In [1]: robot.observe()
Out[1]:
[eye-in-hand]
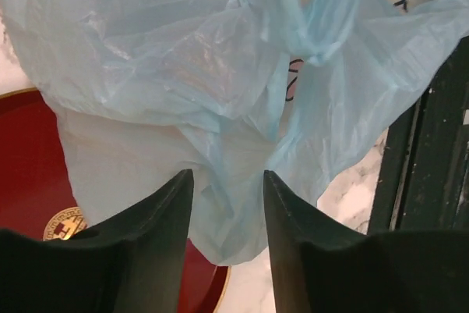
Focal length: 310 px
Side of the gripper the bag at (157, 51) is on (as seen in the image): left
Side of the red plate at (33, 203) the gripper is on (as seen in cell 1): right
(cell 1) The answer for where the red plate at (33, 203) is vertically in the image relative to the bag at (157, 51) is down.
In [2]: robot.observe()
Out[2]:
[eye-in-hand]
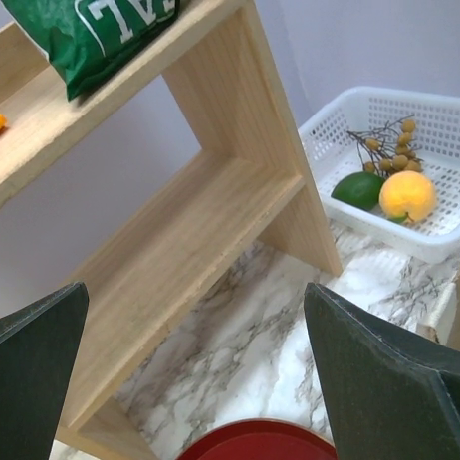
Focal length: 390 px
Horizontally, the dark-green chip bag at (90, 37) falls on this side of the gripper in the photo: left
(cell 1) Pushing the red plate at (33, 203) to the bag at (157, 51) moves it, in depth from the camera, closer
